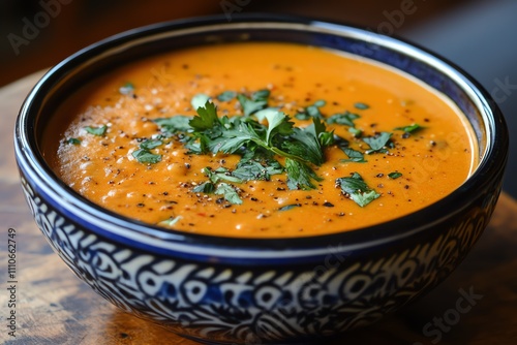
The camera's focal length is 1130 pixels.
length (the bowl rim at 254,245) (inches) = 6.3
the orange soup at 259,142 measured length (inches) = 6.6
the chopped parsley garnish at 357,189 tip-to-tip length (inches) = 0.6
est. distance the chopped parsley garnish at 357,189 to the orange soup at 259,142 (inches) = 1.7
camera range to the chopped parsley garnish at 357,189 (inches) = 16.1
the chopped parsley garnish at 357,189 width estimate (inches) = 0.3
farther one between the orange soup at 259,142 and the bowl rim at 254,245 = orange soup
